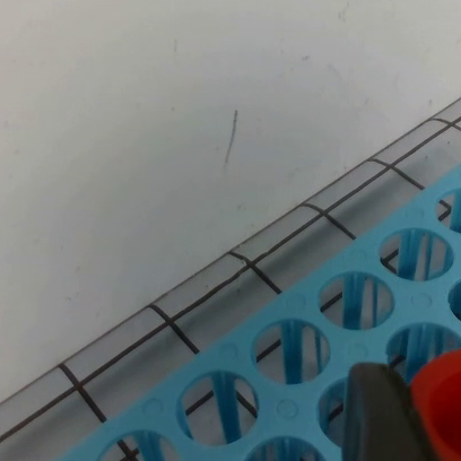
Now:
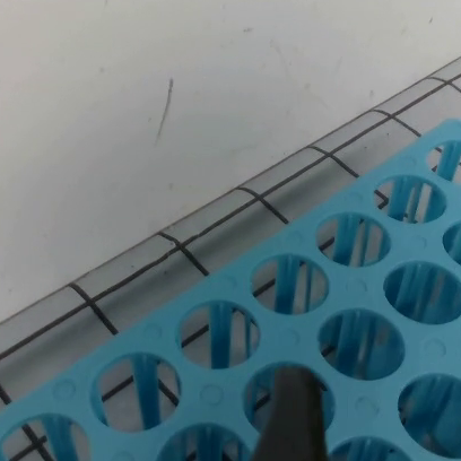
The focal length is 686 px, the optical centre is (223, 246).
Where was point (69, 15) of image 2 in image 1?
[139, 64]
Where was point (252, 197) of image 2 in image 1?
[317, 213]
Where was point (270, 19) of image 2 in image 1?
[325, 46]
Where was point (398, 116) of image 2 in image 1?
[458, 124]
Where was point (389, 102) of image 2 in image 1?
[448, 109]
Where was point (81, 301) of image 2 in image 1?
[162, 321]
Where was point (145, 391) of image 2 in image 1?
[225, 407]
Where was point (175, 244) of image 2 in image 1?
[246, 263]
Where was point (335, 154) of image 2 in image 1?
[396, 165]
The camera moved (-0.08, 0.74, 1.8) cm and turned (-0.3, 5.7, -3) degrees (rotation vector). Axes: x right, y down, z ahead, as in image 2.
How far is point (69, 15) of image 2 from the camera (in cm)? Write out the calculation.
Same point in image 1: (139, 64)
Lens distortion: small
With the camera's turn undone = (139, 64) rotated by (0.3, -5.7, 3) degrees = (79, 51)
Parallax in y = 51 - 15 = 36 px
Pixels from centre = 51 - 246 = -195 px
Depth = (focal length * move down - pixels from centre * move ahead) / parallax = (686 * 0.74 - (-195) * 1.8) / 36 = (507.64 - (-351)) / 36 = 858.64 / 36 = 23.9 cm
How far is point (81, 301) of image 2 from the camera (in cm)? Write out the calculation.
Same point in image 1: (162, 321)
Lens distortion: small
With the camera's turn undone = (162, 321) rotated by (0.3, -5.7, 3) degrees = (89, 313)
Parallax in y = 313 - 301 = 12 px
Pixels from centre = 313 - 246 = 67 px
Depth = (focal length * move down - pixels from centre * move ahead) / parallax = (686 * 0.74 - 67 * 1.8) / 12 = (507.64 - 120.6) / 12 = 387.04 / 12 = 32.3 cm
